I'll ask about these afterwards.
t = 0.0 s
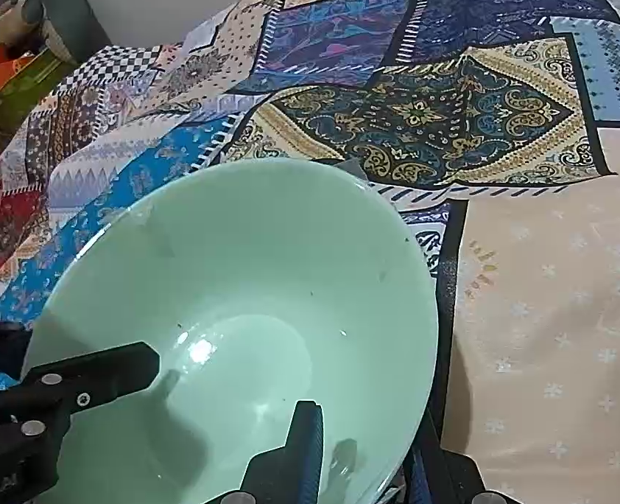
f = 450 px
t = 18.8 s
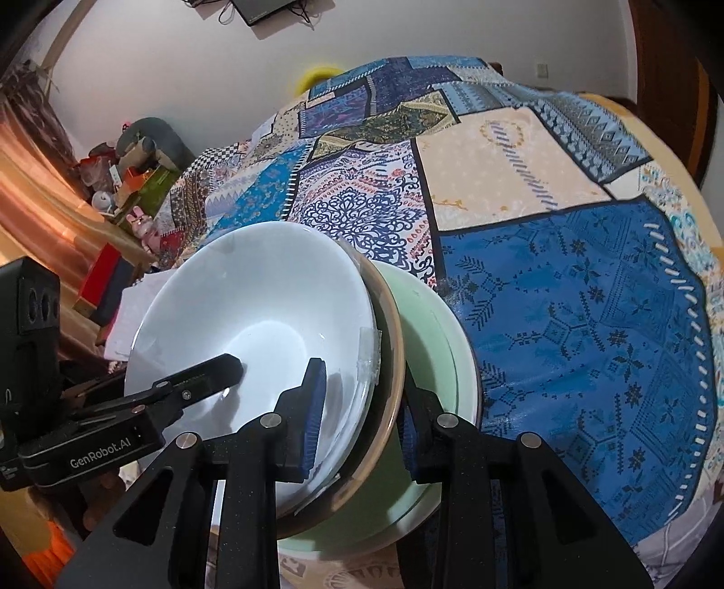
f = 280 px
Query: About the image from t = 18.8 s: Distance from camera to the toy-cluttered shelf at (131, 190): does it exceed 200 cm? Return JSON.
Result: {"answer": false}
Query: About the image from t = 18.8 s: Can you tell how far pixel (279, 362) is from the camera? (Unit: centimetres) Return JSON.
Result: {"answer_cm": 14.7}
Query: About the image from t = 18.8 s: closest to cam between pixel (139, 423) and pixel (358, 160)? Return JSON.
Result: {"answer": "pixel (139, 423)"}
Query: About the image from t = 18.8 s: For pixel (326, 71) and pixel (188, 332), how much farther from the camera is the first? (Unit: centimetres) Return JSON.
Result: {"answer_cm": 90.8}
